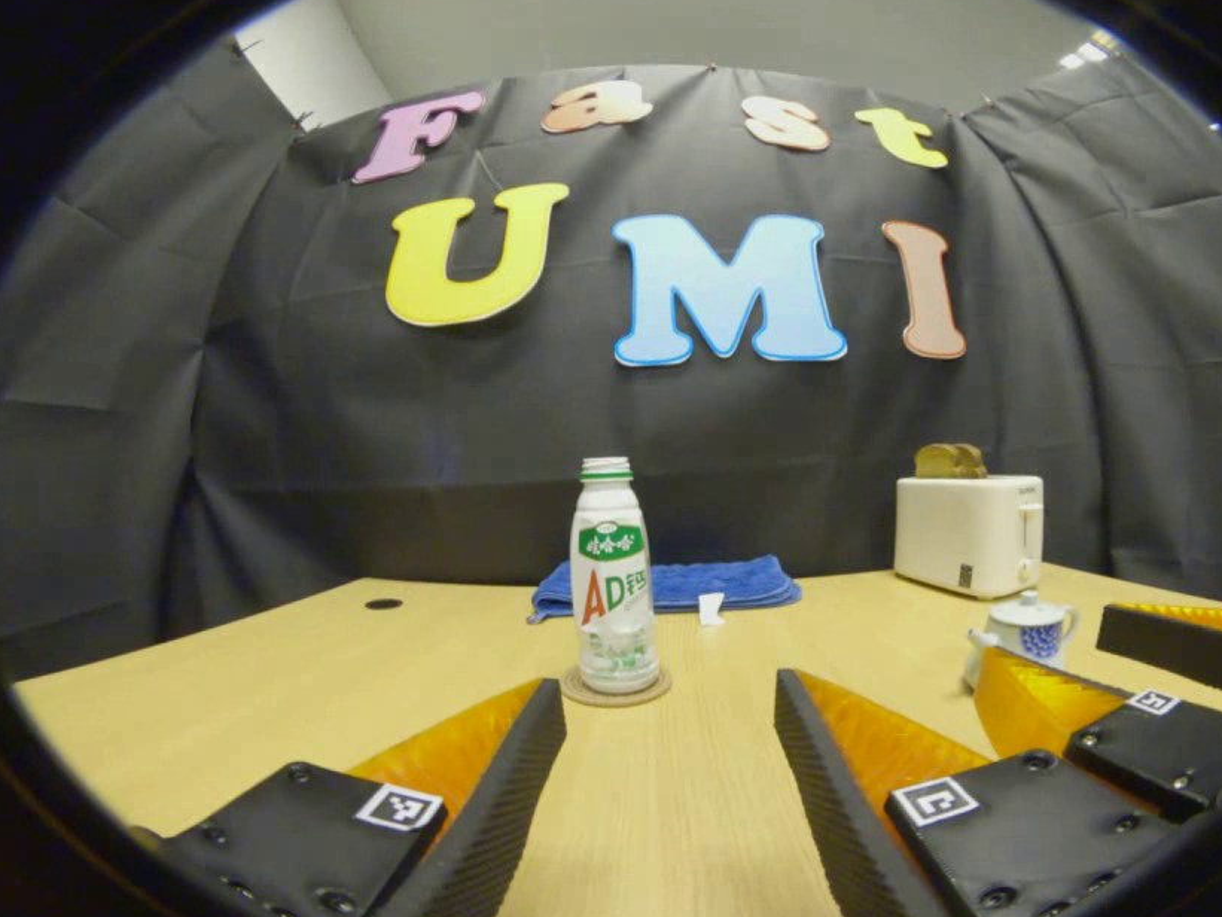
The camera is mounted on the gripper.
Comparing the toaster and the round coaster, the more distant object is the toaster.
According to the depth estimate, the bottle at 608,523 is 358 mm from the camera.
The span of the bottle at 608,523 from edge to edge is 61 mm.
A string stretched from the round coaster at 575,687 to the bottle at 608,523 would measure 178 mm.
